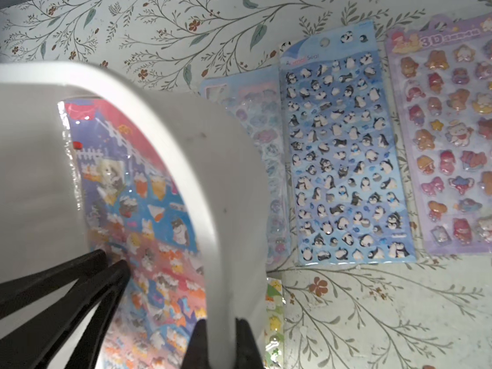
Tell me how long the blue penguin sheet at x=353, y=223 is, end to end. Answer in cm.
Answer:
21.8
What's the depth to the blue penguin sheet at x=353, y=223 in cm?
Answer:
27.2
